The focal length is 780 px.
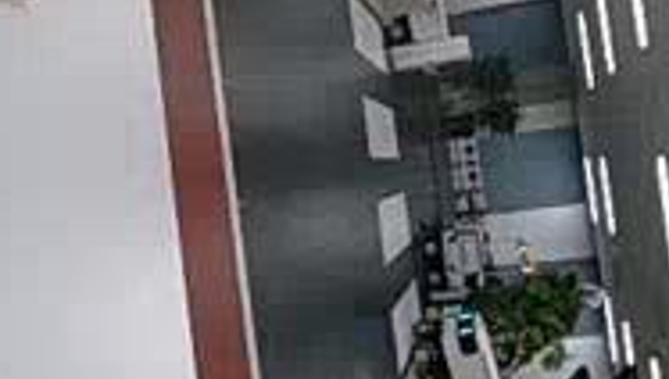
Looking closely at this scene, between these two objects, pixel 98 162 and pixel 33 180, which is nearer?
pixel 33 180

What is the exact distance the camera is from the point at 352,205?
18.647 feet

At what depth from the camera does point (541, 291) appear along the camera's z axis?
31.272ft

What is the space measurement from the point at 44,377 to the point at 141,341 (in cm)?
11.0

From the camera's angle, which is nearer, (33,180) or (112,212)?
(33,180)

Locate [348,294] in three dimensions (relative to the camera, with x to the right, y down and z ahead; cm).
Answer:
(8.1, 69.1, 517.9)

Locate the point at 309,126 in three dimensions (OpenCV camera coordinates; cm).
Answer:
(-16.0, -37.8, 466.6)

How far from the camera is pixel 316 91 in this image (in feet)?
16.47

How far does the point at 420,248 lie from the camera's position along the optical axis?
9.17 metres

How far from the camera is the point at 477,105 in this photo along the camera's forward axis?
10.89 m

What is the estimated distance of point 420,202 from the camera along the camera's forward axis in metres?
9.69

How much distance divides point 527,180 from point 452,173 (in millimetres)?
1024

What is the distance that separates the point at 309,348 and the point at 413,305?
13.825 ft

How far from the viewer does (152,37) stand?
56.6cm

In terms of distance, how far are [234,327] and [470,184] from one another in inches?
334.31

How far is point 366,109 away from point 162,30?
4.29 metres

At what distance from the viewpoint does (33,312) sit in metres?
0.39

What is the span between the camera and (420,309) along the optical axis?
8.69 m

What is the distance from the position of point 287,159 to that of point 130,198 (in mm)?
3626

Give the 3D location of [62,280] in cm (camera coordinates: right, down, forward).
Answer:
(-15.1, 5.1, 42.1)
